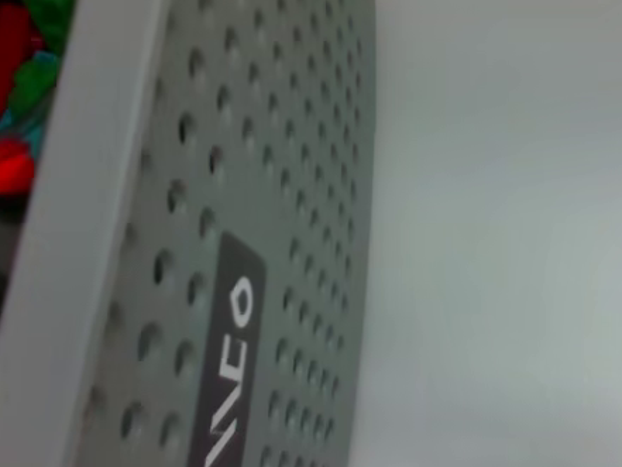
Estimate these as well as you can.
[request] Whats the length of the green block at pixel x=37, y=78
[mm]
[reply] Approximately 18 mm.
